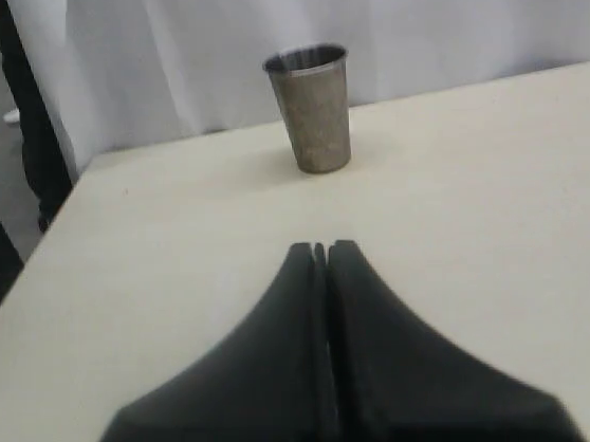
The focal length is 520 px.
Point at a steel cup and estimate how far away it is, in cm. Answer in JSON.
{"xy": [311, 107], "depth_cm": 50.0}
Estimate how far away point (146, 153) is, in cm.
64.7
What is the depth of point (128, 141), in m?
0.669
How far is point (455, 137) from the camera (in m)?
0.574
